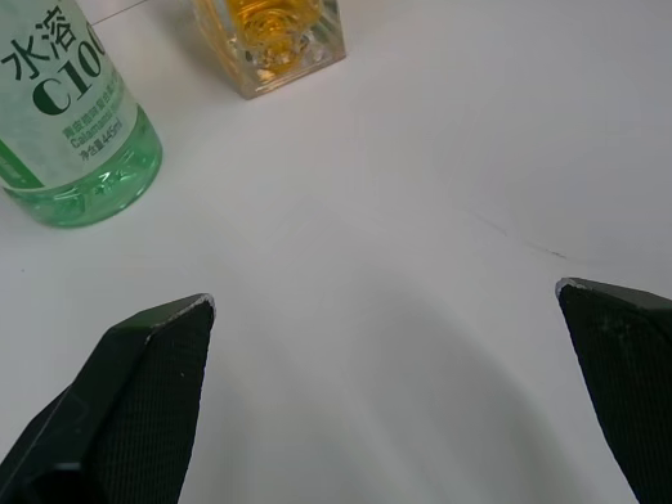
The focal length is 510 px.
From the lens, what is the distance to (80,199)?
0.186 m

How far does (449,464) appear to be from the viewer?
0.417ft

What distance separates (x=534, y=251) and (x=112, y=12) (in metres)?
0.281

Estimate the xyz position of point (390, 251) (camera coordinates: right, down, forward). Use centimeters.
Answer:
(1.8, 0.0, 16.9)

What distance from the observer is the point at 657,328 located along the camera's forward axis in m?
0.071

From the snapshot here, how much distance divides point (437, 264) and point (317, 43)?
118 millimetres

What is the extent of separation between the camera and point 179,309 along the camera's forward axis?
89 mm

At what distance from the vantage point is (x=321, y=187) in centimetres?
19.3

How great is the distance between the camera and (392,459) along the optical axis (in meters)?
0.130

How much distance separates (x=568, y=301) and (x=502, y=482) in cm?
5.4

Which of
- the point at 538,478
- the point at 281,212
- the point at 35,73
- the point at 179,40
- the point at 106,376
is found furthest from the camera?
the point at 179,40

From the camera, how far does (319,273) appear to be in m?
0.169

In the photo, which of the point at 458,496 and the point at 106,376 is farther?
the point at 458,496

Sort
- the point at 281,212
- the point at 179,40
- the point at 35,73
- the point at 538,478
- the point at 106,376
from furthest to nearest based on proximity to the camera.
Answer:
the point at 179,40, the point at 281,212, the point at 35,73, the point at 538,478, the point at 106,376

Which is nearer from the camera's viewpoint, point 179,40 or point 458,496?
point 458,496

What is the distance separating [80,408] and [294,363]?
0.091 meters

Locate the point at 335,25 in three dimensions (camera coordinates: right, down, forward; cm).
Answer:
(0.0, -9.8, 22.1)

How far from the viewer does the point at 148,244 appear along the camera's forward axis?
19.1 centimetres

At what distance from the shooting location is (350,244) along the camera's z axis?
17.4 centimetres

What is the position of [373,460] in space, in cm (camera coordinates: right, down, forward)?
(1.0, 5.4, 13.1)

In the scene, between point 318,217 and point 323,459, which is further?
point 318,217

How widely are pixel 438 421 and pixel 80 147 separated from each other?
0.473 ft

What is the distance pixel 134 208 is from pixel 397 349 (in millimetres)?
121
